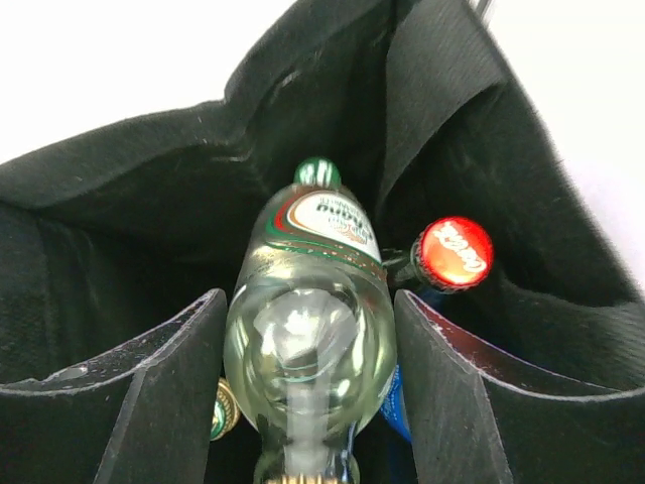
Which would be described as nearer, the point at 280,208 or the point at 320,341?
the point at 320,341

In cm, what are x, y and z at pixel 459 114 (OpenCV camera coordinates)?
(5.0, -4.8, 14.4)

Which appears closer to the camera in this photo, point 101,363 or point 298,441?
point 101,363

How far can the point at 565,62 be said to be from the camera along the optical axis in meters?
0.244

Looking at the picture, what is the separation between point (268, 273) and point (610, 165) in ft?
0.722

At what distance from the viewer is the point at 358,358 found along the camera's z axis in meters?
0.123

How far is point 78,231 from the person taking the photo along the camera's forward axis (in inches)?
6.99

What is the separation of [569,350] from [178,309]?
0.196 meters

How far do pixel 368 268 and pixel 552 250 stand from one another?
0.201 feet

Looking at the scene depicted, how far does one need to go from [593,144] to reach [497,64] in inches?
6.41

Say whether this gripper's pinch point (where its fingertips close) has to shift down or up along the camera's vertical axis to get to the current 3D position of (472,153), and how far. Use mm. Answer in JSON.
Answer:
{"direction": "up", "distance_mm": 54}

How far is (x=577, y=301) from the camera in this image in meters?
0.124

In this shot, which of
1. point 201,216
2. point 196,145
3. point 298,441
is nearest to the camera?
point 298,441

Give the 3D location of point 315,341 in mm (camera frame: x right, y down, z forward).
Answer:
(-2, 29, 118)

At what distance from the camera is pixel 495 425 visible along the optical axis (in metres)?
0.067

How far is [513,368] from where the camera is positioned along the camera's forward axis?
80 millimetres

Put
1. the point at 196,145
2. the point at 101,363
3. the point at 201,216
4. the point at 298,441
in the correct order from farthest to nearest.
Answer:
the point at 201,216 → the point at 196,145 → the point at 298,441 → the point at 101,363

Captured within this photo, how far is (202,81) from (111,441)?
1.020ft

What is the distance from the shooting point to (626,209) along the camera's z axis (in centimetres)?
22.9

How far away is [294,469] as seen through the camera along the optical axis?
0.109 m

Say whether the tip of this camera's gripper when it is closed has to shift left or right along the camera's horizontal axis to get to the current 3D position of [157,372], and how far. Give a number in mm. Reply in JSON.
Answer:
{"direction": "left", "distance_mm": 30}

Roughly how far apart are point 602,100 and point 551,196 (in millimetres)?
156

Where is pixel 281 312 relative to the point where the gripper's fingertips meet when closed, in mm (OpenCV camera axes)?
(-9, 1, -26)

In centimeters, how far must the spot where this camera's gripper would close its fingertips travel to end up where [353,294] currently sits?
2.2

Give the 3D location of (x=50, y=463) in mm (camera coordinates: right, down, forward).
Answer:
(-37, 29, 53)

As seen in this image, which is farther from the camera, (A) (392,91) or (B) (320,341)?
(A) (392,91)

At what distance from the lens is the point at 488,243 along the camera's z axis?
5.63 inches
